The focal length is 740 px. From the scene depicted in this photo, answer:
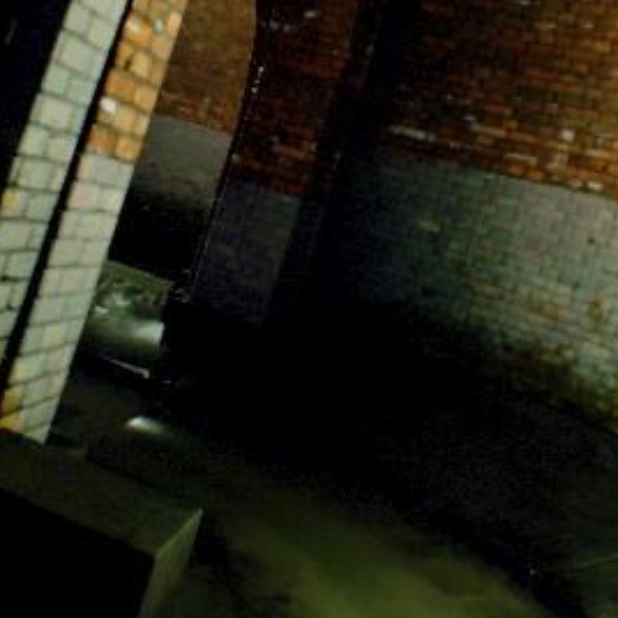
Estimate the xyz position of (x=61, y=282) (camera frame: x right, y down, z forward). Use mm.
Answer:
(-793, -107, 2405)

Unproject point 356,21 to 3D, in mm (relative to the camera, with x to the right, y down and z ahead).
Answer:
(390, -2378, 5720)

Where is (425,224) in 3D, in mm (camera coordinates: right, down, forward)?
(1014, -776, 6378)

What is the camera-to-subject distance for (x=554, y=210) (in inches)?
232

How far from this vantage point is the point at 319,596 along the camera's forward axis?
3605mm

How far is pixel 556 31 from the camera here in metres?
5.63

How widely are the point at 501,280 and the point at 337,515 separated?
2.55m

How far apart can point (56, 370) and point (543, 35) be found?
4827 mm

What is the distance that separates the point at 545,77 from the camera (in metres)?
5.81

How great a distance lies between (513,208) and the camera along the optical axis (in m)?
6.06

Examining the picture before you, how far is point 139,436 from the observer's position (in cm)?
473

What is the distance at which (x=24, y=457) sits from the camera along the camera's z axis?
2.25 meters

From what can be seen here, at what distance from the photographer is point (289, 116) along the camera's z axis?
5956 millimetres

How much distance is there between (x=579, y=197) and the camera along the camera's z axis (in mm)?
5795
